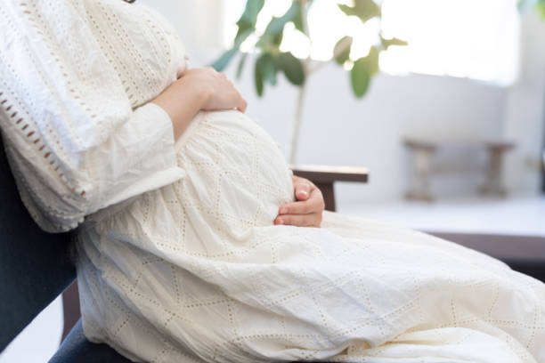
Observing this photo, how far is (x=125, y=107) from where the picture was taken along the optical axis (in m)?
0.67

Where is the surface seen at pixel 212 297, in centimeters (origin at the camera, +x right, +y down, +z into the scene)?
(-9, 17, 75)

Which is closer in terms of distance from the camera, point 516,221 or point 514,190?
point 516,221

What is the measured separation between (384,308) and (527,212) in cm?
464

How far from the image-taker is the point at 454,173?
228 inches

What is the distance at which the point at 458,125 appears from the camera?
584cm

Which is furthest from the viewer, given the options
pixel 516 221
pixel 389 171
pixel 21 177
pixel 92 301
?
pixel 389 171

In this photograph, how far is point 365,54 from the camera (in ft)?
8.43

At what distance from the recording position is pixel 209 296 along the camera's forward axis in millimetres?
751

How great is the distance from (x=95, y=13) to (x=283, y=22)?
60.1 inches

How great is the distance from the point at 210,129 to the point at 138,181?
0.21 meters

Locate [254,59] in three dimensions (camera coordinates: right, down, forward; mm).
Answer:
(-145, -972, 4090)

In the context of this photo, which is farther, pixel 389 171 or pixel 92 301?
pixel 389 171

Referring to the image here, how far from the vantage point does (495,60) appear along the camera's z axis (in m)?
5.86

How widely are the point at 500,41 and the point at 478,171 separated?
1493 millimetres

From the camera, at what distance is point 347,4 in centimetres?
248

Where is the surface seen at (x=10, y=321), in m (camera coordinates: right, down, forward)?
(-0.31, 0.17, 0.61)

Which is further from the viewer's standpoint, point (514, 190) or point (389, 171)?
point (514, 190)

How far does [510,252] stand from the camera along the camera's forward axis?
132 centimetres

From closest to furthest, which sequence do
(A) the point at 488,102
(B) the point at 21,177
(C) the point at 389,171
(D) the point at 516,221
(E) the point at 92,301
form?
(B) the point at 21,177
(E) the point at 92,301
(D) the point at 516,221
(C) the point at 389,171
(A) the point at 488,102

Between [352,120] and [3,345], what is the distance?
14.5 feet

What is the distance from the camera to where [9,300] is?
0.63 metres

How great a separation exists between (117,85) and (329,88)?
406cm
